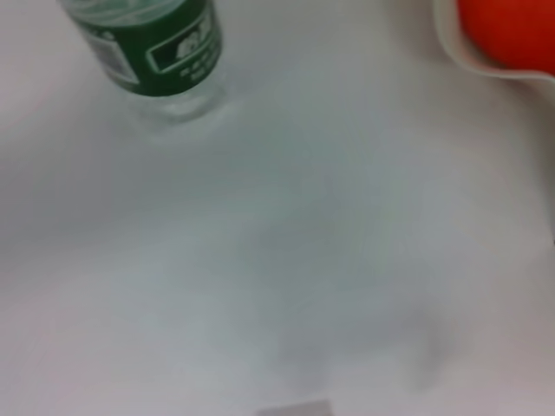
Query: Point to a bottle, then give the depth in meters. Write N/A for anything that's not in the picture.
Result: [148, 44], 0.21m
